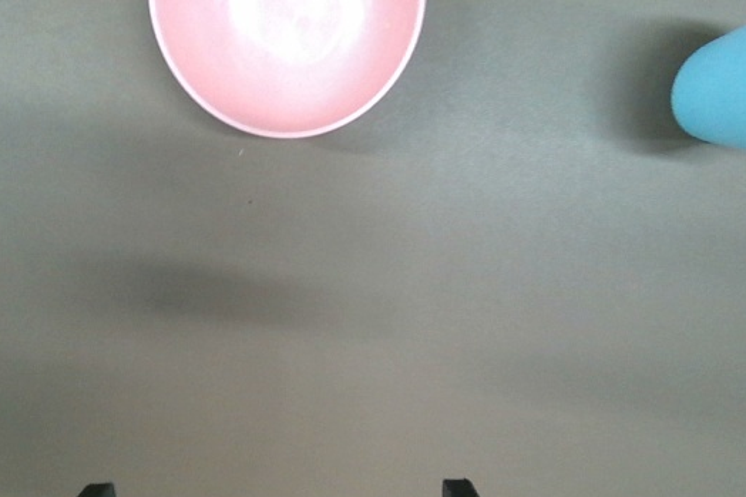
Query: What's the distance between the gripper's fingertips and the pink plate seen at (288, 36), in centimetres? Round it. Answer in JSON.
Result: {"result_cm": 26}
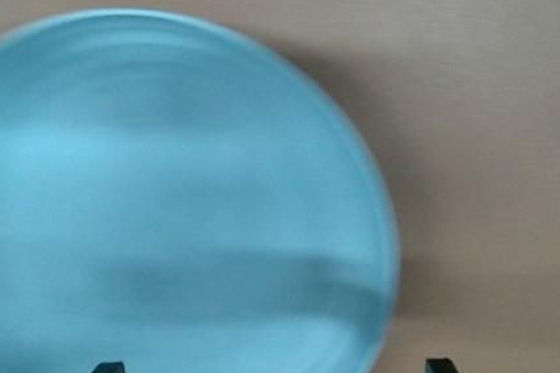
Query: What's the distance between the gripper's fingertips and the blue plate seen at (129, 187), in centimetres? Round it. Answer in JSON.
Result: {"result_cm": 10}
